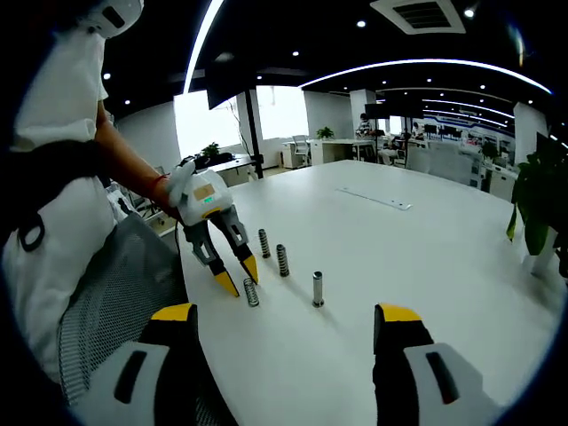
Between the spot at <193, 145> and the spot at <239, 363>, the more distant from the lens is the spot at <193, 145>.
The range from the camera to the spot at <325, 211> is 1.7ft.
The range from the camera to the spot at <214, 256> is 0.9ft.
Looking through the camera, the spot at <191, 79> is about 9.4ft away.
